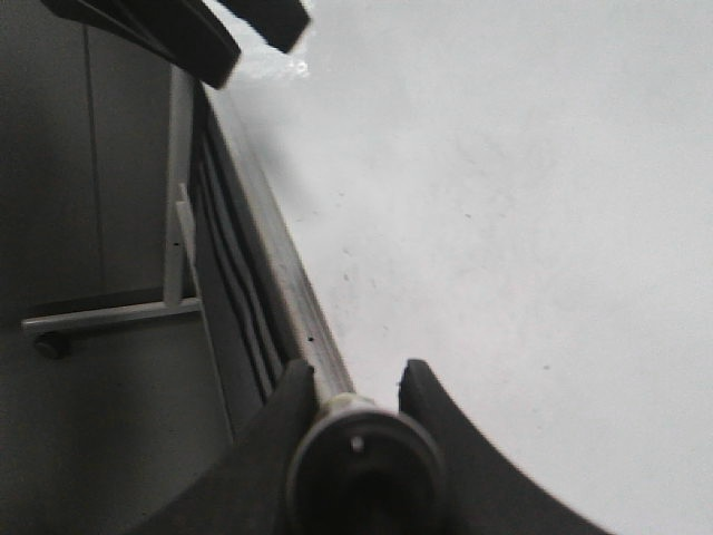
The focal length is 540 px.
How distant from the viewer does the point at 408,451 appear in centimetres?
7.9

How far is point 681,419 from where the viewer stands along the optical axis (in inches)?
8.08

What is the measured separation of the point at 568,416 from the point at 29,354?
3.843ft

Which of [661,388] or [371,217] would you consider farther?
[371,217]

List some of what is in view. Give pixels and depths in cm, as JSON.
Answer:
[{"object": "marker", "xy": [362, 457], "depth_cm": 8.4}]

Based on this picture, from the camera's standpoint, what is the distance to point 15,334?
1125 mm

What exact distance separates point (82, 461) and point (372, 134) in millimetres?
957

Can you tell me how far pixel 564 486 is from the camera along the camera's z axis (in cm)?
21.9

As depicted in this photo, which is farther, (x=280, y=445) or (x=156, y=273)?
(x=156, y=273)

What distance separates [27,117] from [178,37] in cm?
72.0

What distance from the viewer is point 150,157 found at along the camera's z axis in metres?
0.98

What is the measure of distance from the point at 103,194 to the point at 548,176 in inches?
35.71

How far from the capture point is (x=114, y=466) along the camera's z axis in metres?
1.02

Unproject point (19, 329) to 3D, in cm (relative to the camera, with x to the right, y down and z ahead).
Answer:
(-68.4, 14.7, 110.2)

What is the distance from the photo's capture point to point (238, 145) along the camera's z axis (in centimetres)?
40.9

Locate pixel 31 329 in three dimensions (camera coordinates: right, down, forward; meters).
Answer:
(-0.656, 0.146, 1.097)

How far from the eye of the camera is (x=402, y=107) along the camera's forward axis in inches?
13.70

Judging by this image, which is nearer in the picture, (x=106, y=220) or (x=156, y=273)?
(x=106, y=220)
